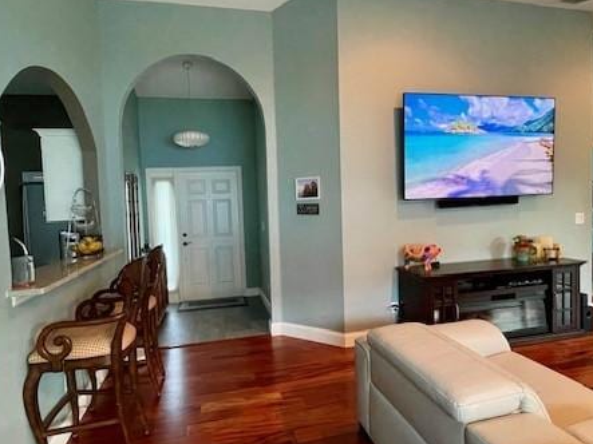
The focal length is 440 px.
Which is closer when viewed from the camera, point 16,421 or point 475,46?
point 16,421

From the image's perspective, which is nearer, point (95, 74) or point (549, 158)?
point (95, 74)

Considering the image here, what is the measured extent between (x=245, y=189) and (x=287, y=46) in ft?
9.73

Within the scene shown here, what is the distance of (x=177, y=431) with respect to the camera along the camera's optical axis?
2745 millimetres

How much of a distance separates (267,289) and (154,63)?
3090mm

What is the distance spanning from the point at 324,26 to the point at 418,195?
1806 mm

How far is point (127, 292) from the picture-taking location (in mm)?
2610

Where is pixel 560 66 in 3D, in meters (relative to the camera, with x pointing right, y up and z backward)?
(2.80, 1.66, -4.72)

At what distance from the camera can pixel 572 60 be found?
4.76 m

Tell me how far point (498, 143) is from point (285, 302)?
265 cm

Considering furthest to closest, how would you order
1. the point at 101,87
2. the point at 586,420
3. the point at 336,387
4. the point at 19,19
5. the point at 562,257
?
the point at 562,257, the point at 101,87, the point at 336,387, the point at 19,19, the point at 586,420

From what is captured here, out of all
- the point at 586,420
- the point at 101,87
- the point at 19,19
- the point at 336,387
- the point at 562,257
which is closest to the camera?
the point at 586,420

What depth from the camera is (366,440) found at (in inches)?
102

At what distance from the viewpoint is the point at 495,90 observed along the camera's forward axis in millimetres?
4522

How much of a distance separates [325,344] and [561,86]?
12.1ft

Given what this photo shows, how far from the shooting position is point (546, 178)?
4.54 m

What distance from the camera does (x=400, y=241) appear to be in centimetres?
429

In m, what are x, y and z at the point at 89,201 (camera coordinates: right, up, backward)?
(-1.73, 0.17, -3.62)

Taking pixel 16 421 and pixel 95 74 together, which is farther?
pixel 95 74

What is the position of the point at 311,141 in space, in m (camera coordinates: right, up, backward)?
(0.14, 0.78, -4.23)

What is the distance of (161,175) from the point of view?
664 centimetres

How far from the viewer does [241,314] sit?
5563mm

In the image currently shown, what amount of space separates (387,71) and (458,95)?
2.34 ft
